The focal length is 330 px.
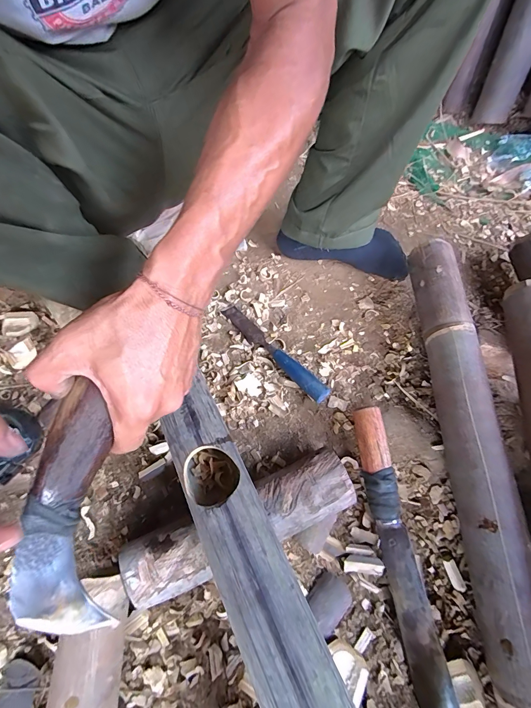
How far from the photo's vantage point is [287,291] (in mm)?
570

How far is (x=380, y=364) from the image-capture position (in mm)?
507

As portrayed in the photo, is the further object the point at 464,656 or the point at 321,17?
the point at 464,656

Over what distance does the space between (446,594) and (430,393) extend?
24.1 centimetres

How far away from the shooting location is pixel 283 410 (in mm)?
478

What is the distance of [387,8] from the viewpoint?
10.63 inches

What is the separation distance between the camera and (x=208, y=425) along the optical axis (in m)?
0.372

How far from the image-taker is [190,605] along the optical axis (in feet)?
1.237

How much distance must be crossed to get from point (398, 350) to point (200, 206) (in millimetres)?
402

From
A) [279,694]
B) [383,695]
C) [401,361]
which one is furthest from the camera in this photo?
[401,361]

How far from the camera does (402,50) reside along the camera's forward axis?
318 mm

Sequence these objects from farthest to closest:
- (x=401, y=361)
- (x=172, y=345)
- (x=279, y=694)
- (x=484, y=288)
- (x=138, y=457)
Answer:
(x=484, y=288) > (x=401, y=361) > (x=138, y=457) > (x=279, y=694) > (x=172, y=345)

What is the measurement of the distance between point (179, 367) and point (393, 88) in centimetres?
36.4

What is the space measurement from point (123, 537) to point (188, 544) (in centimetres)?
11.1

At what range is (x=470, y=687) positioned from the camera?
33.5 centimetres

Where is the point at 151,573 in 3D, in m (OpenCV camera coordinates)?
(-0.122, 0.236, 0.353)

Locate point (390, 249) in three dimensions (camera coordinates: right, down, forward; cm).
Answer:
(22.2, -18.5, 58.1)

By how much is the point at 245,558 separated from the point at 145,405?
0.187 m

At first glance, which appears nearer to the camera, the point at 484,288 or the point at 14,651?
the point at 14,651

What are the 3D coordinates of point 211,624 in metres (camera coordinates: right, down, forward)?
(-0.062, 0.309, 0.374)

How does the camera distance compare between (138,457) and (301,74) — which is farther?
(138,457)

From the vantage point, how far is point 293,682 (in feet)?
0.836

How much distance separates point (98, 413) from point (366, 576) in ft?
1.203
